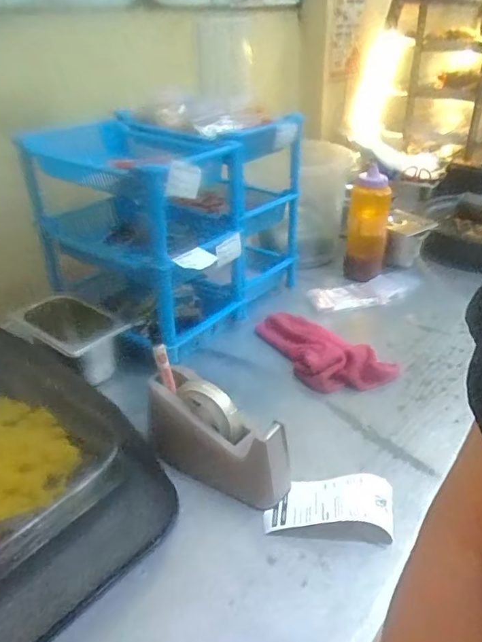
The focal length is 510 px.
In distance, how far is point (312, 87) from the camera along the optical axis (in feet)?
5.256

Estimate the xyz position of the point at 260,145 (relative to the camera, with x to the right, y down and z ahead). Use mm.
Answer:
(33, -293, 850)

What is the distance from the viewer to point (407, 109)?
1495 millimetres

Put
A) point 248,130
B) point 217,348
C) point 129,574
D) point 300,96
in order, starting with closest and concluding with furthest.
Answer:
point 129,574 → point 248,130 → point 217,348 → point 300,96

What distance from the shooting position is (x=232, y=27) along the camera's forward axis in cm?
130.7

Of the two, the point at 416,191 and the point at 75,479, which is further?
the point at 416,191

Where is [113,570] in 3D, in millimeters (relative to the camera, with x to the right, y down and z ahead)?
(-133, 262, 542)

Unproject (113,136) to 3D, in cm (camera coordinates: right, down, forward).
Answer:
(-20.1, -29.3, 82.2)

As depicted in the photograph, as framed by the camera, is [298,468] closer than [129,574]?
No

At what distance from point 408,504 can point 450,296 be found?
0.548 meters

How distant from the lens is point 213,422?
622mm

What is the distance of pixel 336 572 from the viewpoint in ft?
1.752

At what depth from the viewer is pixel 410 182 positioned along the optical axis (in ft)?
4.496

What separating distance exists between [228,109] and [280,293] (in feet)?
2.327

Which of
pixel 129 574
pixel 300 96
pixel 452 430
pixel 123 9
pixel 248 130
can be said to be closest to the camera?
pixel 129 574

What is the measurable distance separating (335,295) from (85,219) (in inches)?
19.26

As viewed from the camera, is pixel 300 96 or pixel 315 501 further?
pixel 300 96

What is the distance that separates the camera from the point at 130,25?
3.686 feet

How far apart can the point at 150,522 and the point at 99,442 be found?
0.434ft

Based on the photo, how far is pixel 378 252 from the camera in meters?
1.058

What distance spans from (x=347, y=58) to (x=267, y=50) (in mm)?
283

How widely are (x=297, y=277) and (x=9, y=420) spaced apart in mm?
646

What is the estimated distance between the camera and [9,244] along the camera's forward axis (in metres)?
1.035
